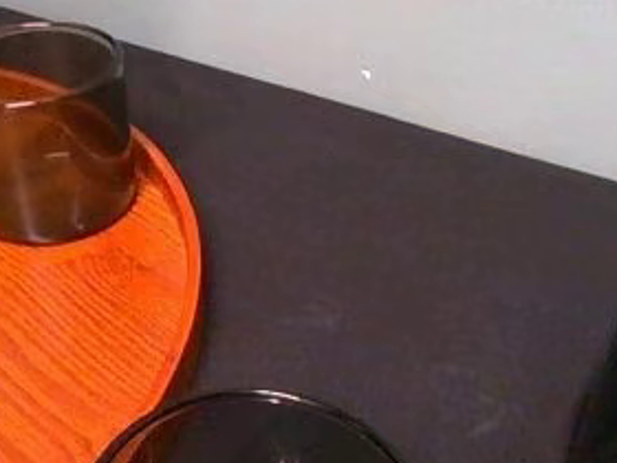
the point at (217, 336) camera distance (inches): 11.2
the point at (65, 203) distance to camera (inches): 12.2
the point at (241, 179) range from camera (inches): 14.3
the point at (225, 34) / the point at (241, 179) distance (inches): 4.7
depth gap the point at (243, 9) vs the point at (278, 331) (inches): 6.0
